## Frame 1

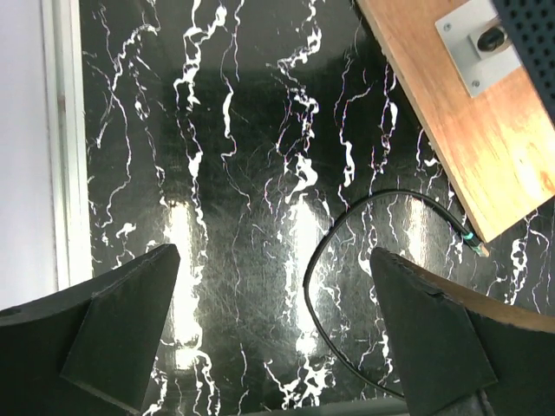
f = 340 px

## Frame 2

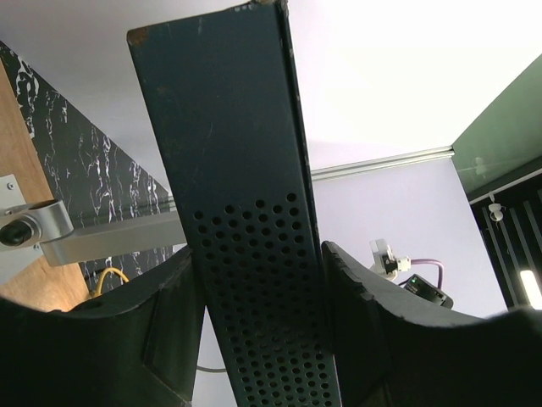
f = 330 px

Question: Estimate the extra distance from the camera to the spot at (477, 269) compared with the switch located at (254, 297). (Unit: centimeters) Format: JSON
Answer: {"estimate_cm": 91.8}

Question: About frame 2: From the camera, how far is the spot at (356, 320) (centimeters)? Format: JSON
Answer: {"estimate_cm": 9.3}

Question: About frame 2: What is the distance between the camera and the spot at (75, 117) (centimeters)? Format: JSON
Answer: {"estimate_cm": 55.9}

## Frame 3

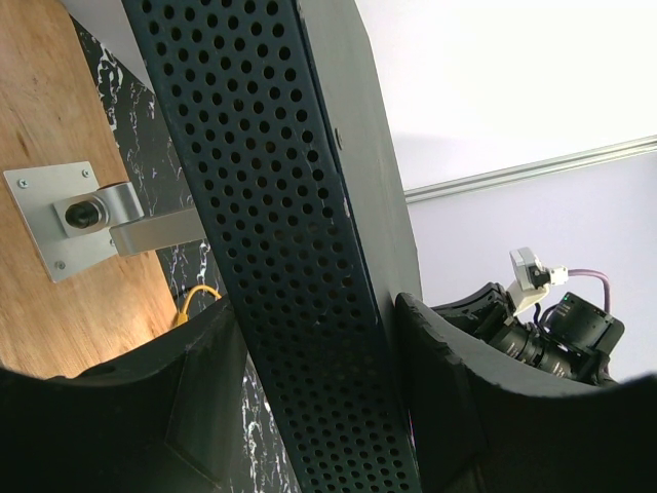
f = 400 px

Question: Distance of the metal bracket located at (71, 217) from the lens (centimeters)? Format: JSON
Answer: {"estimate_cm": 33.9}

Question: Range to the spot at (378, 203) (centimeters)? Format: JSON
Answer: {"estimate_cm": 16.4}

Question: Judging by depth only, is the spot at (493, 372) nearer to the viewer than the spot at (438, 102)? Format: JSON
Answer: {"estimate": true}

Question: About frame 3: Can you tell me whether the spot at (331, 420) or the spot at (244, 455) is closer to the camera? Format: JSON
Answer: {"estimate": "spot at (331, 420)"}

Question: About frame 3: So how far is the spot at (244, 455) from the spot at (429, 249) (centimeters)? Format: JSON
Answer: {"estimate_cm": 63.9}

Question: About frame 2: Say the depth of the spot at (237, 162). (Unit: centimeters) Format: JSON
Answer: {"estimate_cm": 10.0}

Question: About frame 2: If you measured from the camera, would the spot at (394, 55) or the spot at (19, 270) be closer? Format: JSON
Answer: {"estimate": "spot at (19, 270)"}

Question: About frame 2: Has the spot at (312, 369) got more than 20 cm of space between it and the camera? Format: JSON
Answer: {"estimate": false}

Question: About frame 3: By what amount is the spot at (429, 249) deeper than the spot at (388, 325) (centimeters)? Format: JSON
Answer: {"estimate_cm": 89.7}

